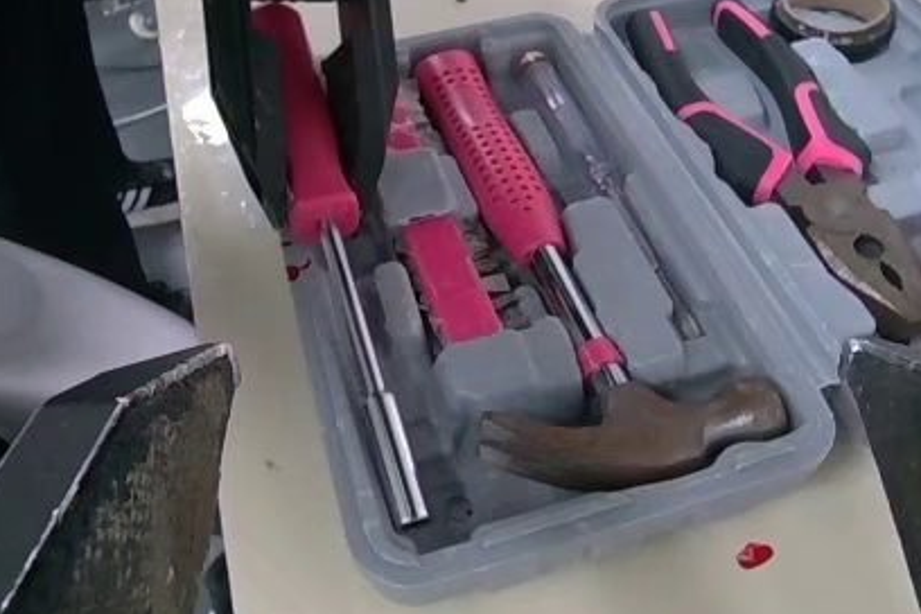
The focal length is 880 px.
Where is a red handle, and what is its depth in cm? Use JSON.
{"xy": [513, 199], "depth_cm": 26.0}
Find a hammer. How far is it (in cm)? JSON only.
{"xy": [648, 436], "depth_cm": 20.6}
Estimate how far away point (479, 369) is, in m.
0.225
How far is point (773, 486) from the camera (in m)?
0.203
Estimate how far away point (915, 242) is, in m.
0.260
